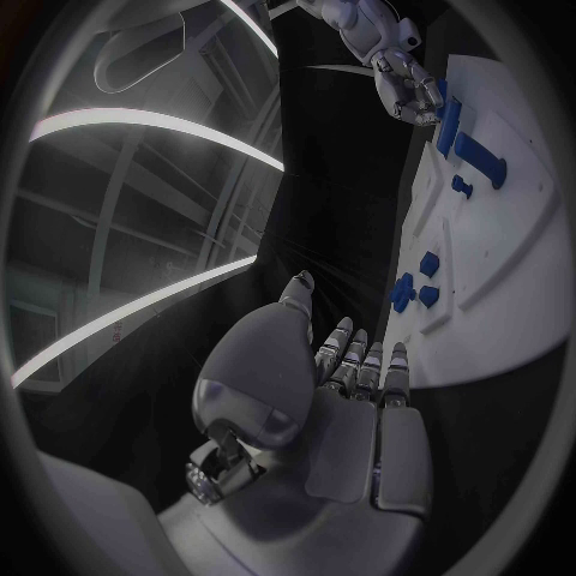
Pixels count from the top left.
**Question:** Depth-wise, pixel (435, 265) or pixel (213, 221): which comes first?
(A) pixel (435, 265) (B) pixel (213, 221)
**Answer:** A

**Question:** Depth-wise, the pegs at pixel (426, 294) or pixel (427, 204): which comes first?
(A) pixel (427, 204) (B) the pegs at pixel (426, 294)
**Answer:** B

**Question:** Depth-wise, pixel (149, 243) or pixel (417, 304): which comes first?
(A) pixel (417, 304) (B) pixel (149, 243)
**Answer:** A

